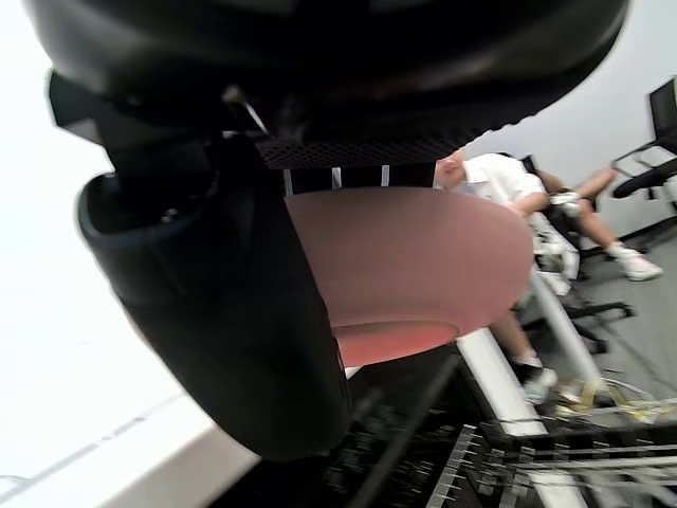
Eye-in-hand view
Check whether the distance from the camera to the spot at pixel 508,409 exceeds 40 centimeters.
Yes.
the spot at pixel 471,232 further than 20 centimeters from cam
No.
i need the depth for the spot at pixel 325,359
7.2 centimeters.
What's the straight distance from the spot at pixel 434,277 over to the spot at pixel 258,429?
5.8 centimeters.
How far back from the lens is the spot at pixel 258,429?
7.6 centimeters.
Tell me: the spot at pixel 434,277 or the spot at pixel 223,378, which is nearer the camera?
The spot at pixel 223,378.
Depth of the spot at pixel 500,259 from the viewer?
9.4 centimeters.
